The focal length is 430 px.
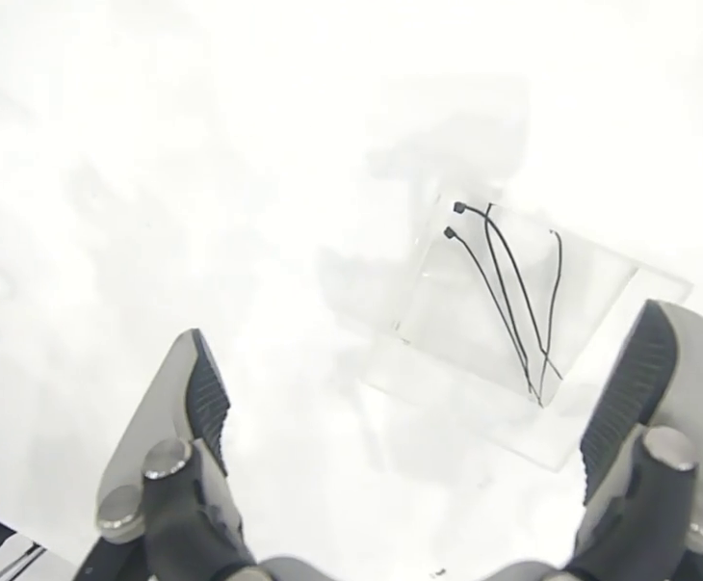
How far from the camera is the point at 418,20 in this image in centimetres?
16.9

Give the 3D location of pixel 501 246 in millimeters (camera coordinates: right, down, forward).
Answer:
(68, -19, 183)

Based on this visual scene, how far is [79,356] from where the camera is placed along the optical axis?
0.960 ft

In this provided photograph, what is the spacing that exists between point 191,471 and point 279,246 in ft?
0.49

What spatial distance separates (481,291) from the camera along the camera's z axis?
7.58 inches

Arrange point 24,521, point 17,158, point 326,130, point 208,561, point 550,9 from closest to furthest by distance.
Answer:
point 208,561, point 550,9, point 326,130, point 17,158, point 24,521

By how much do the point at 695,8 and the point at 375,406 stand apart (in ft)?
0.70

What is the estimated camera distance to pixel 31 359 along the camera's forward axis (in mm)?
306

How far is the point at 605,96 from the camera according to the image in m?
0.15

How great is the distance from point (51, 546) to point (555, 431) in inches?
15.60

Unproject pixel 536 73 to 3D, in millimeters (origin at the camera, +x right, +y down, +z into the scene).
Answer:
(73, -83, 159)

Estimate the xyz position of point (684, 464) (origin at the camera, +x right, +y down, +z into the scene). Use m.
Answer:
(0.052, 0.028, 0.060)

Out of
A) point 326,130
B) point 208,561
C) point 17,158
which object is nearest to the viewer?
point 208,561

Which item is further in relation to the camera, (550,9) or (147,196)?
(147,196)

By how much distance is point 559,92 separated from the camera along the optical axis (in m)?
0.16

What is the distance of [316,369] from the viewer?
0.782 ft

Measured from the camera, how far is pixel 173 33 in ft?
0.68

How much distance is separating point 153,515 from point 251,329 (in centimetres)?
16.9

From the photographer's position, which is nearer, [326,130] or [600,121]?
[600,121]

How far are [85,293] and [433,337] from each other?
20.5cm

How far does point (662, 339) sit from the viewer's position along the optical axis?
0.08 m

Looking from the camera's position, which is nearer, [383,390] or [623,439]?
[623,439]

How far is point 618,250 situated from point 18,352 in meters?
0.36
